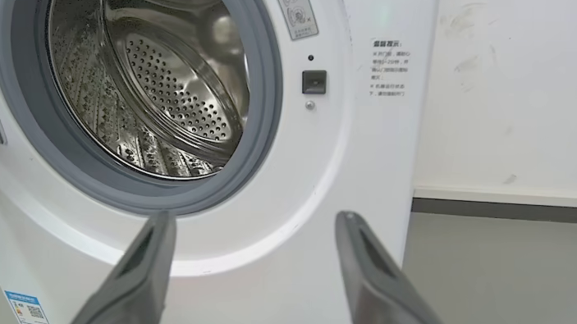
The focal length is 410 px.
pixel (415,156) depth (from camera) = 15.1 inches.
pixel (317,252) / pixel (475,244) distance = 24.8 inches.
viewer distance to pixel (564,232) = 38.1 inches.
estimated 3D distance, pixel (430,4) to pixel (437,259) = 26.9 inches.
